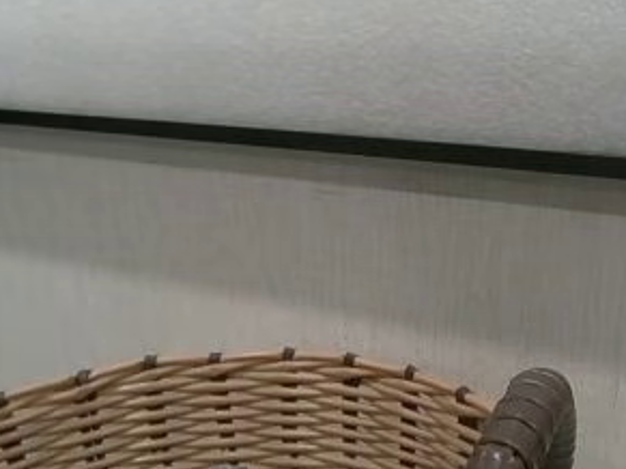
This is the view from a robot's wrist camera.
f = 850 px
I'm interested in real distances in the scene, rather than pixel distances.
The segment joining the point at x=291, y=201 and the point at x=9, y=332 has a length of 35cm.
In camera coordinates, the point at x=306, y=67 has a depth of 50cm.
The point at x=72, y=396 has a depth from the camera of 45cm.
